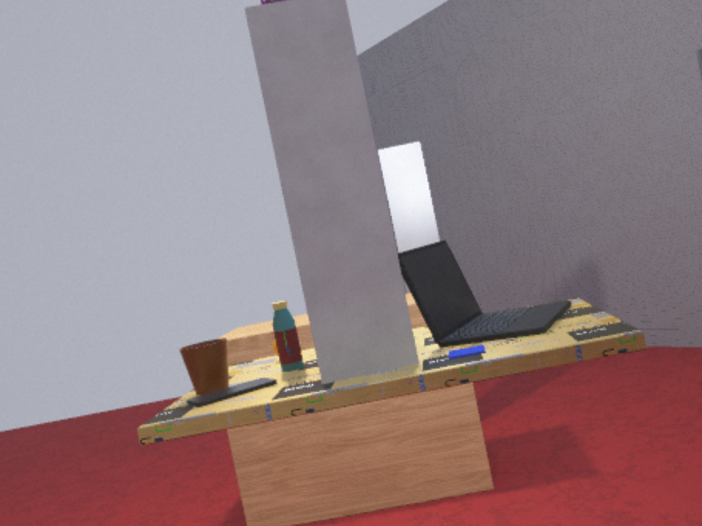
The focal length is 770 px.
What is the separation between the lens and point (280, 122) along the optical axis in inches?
51.55

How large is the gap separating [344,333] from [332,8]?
0.553m

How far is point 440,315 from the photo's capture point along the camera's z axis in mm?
1501

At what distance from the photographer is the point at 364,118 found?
1.313m

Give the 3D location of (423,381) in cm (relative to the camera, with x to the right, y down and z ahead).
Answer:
(11.6, 18.9, 123.3)

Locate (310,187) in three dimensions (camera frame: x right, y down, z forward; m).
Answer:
(-0.068, -0.129, 1.314)

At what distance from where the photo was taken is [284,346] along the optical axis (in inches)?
60.54

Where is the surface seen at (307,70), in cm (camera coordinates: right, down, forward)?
(-7.3, -32.7, 130.8)

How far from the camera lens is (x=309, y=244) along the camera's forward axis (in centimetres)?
131.6

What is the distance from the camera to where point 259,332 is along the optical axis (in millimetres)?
2807

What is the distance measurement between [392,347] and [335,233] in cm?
21.9

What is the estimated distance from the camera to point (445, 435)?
8.986ft

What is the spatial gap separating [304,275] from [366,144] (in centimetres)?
24.7

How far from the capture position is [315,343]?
1324mm

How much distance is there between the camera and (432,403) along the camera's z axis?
107.77 inches
